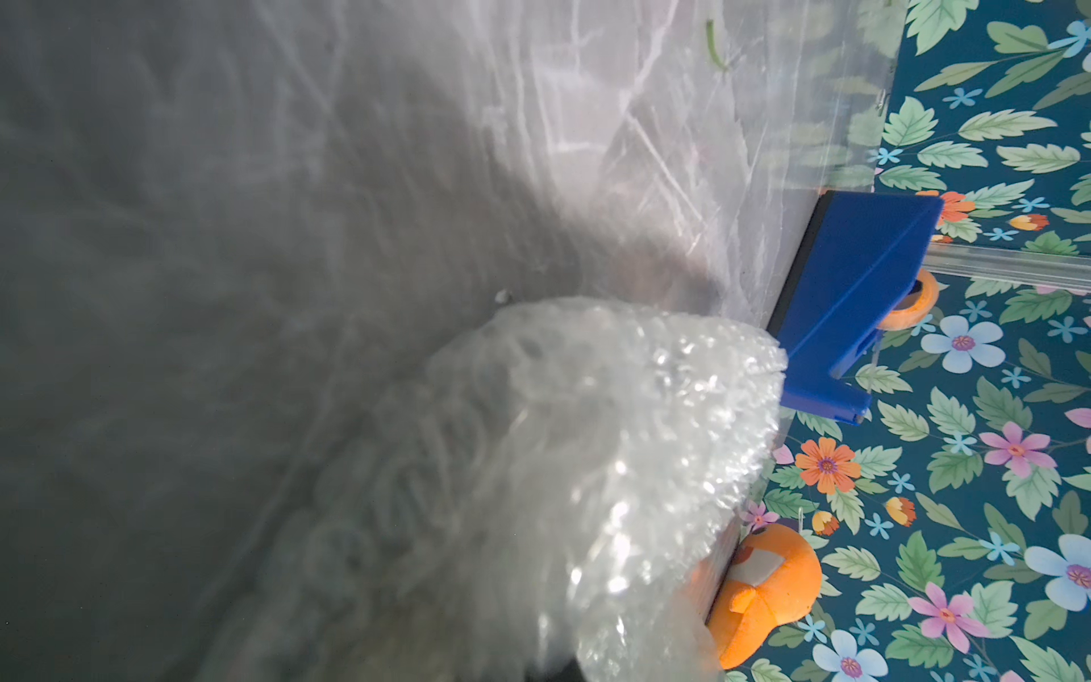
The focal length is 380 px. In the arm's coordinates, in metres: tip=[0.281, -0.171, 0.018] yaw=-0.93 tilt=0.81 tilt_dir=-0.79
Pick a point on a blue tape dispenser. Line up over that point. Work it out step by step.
Blue tape dispenser: at (850, 296)
Spot straight below the gripper: (513, 536)
Gap right in the image: about 0.282 m
Gap up in the image: about 0.013 m
Image right, in the arm's axes = (cos(yaw), sin(yaw)) = (cos(-0.93), sin(-0.93)) = (0.598, -0.802)
Image up, in the arm's axes = (-sin(yaw), cos(yaw)) = (0.802, 0.598)
Move = gap right * image right + gap up * image up = 0.282 * (0.598, -0.802) + 0.013 * (0.802, 0.598) = (0.179, -0.218) m
Target = tip + move = (0.281, -0.171) + (0.179, -0.218) = (0.460, -0.389) m
Distance to move = sqrt(0.179^2 + (-0.218)^2) = 0.282 m
Lined up before the move (within 0.02 m)? 0.282 >= 0.02, so no
